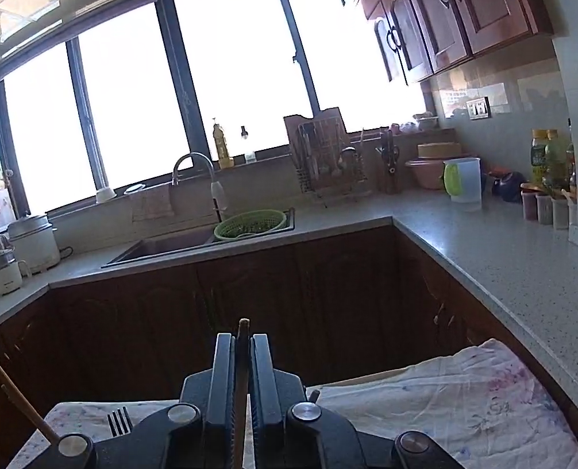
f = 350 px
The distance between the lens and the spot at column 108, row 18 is 1.625 m.
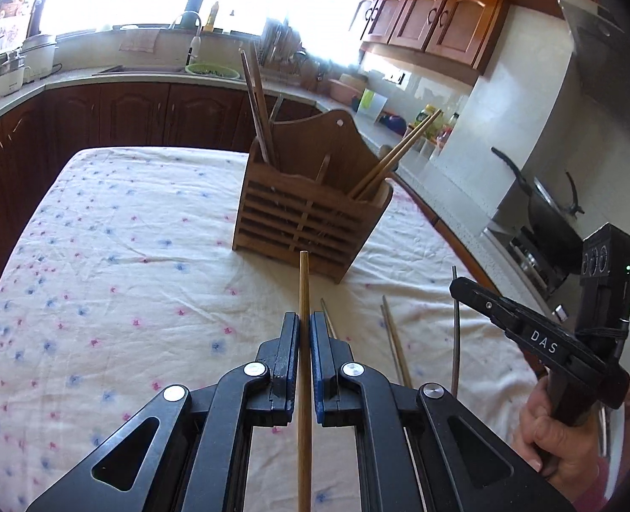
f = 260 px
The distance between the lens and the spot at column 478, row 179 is 0.767 m.
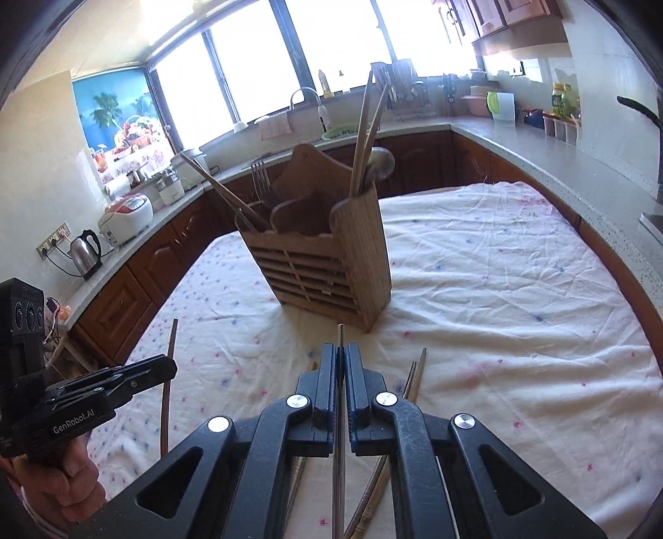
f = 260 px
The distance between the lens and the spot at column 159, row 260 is 1.027 m.
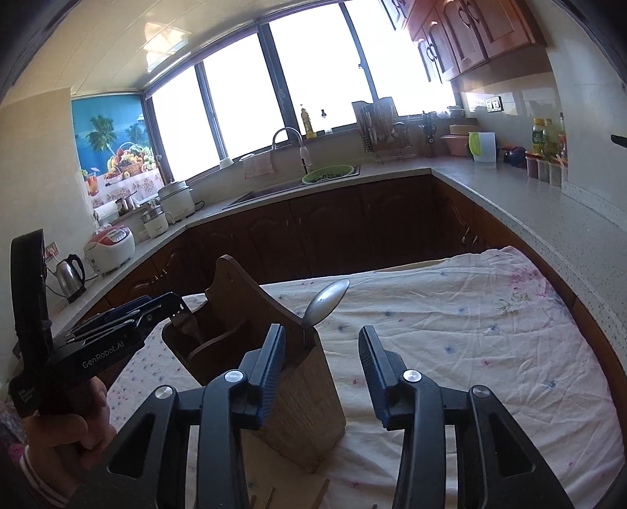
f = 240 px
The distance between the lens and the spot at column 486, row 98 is 0.910 m.
